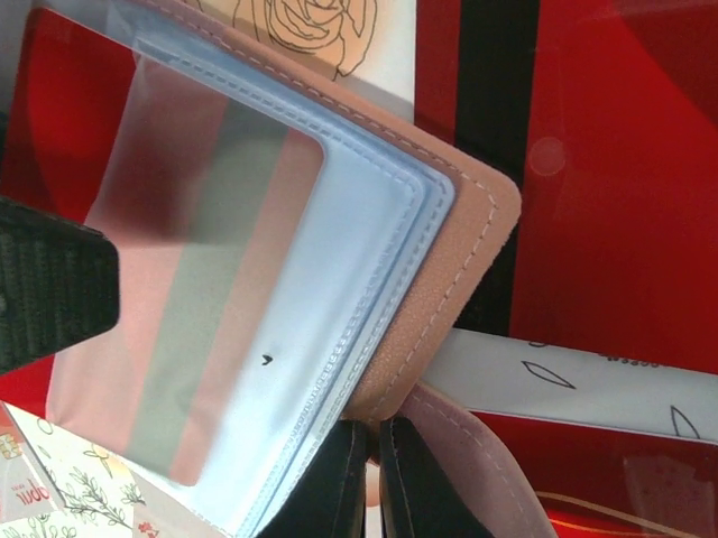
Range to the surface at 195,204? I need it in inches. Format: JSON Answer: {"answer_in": 3.3}
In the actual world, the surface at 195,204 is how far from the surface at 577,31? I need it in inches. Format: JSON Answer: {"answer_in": 2.5}
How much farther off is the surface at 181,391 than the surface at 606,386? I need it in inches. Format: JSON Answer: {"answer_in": 0.9}
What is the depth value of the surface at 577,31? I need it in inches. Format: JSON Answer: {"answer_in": 2.5}
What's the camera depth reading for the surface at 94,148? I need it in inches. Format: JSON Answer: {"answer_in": 3.4}
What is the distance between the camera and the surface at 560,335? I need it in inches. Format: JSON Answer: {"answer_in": 3.0}
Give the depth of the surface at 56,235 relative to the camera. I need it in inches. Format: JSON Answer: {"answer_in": 2.6}
